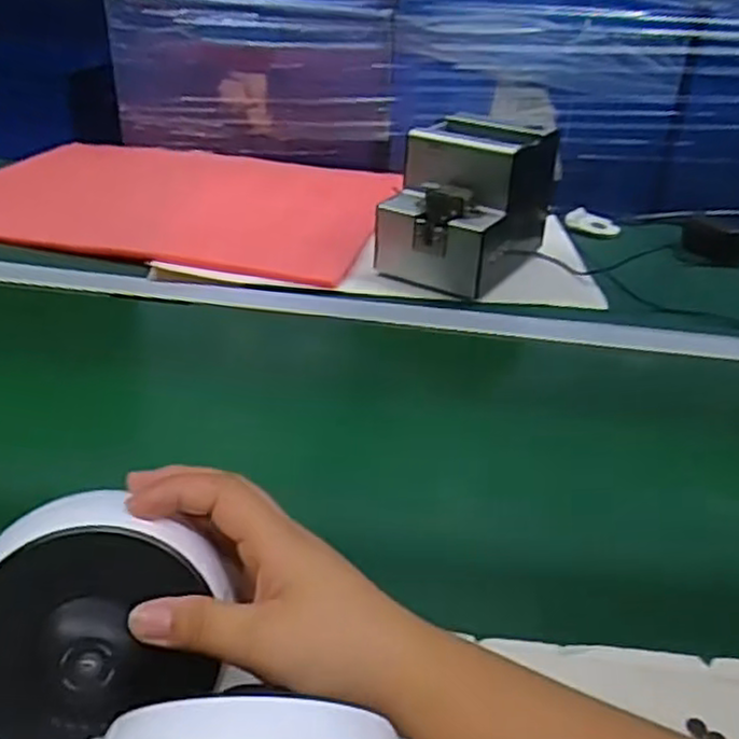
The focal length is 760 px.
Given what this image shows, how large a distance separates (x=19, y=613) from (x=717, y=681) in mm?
336

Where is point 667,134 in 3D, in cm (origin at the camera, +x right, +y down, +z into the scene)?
(42.9, -33.9, 109.2)

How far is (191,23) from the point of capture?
1069 mm

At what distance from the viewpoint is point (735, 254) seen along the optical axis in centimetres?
92.4

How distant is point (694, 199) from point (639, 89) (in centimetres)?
18.1

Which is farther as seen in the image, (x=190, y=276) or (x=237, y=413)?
(x=237, y=413)

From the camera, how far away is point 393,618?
287 mm

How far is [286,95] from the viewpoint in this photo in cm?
110.9

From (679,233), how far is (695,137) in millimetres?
216

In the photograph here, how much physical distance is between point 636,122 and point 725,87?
0.404 ft

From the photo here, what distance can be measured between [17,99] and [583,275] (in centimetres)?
225.2

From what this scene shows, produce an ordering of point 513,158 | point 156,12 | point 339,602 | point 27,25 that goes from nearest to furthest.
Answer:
1. point 339,602
2. point 513,158
3. point 156,12
4. point 27,25

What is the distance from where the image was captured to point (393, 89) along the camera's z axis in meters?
1.10

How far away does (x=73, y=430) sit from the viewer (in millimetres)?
1221

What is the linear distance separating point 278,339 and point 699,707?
0.96m

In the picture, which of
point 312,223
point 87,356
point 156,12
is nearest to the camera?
point 312,223

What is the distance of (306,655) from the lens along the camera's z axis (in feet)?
0.91

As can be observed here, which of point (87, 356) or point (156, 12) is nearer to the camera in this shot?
point (156, 12)

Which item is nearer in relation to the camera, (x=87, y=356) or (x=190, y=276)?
(x=190, y=276)

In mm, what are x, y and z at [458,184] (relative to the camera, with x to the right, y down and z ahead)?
(93, -193, 794)

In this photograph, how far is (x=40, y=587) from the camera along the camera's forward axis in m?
0.29

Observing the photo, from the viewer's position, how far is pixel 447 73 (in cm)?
108.1

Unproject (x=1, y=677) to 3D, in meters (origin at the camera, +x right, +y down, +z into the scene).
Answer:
(-0.139, 0.116, 0.287)
